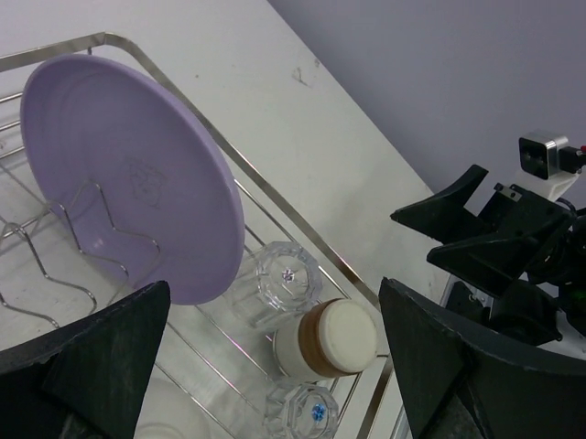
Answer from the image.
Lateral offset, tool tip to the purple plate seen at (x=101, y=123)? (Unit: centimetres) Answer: left 13.1cm
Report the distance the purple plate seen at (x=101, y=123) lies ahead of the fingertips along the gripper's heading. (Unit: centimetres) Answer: 14.0cm
